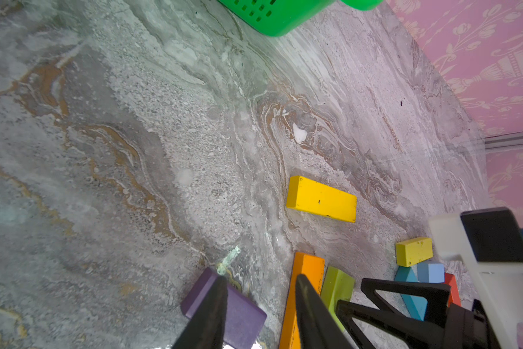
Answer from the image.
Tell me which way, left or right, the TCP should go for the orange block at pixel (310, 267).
right
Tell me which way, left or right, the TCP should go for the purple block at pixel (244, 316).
left
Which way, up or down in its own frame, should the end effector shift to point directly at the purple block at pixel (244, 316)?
down
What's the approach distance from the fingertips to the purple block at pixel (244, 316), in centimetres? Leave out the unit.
2.3
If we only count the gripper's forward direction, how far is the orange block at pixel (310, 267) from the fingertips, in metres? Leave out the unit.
0.065
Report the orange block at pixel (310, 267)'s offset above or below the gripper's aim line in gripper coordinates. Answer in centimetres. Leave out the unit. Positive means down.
7.0
